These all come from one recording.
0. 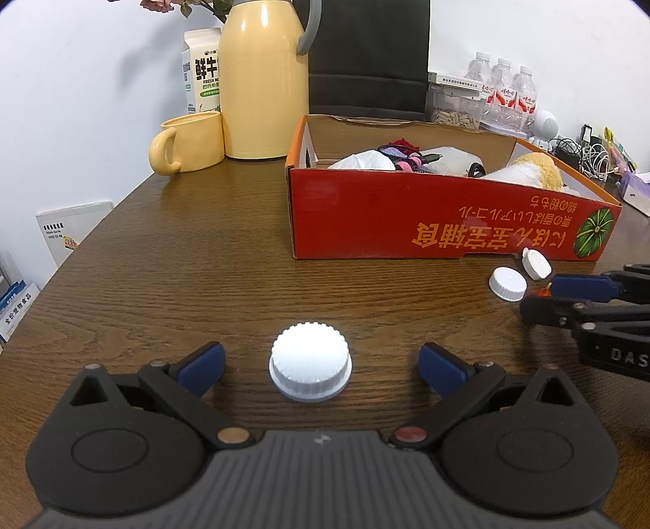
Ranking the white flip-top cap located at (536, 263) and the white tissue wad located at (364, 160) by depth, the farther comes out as the white tissue wad.
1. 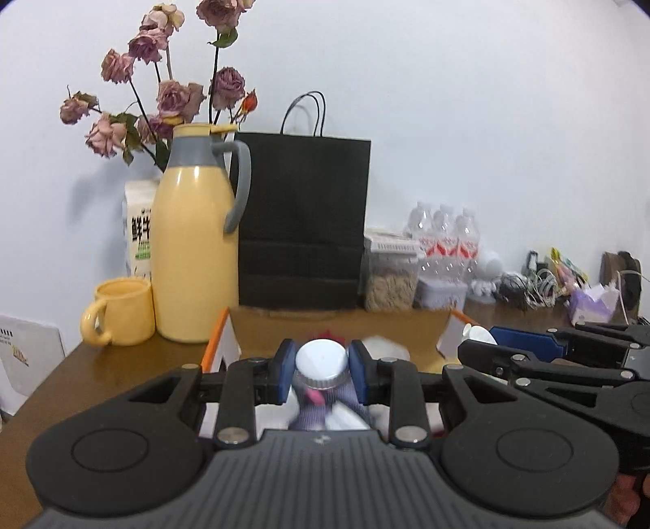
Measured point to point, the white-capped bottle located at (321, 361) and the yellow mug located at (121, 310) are 35.7 centimeters apart.
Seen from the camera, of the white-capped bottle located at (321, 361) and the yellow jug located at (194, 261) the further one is the yellow jug.
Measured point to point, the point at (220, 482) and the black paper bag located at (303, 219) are 51.5 centimeters apart.
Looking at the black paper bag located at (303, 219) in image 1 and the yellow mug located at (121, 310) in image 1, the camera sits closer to the yellow mug.
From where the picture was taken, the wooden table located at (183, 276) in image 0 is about 21.2 centimeters away.
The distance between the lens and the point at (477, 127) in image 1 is 63.8 centimeters.
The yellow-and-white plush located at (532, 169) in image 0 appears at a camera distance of 21.6 centimeters.
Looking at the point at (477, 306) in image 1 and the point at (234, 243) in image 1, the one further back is the point at (477, 306) in image 1.
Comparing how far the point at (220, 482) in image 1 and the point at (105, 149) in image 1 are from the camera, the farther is the point at (105, 149) in image 1.
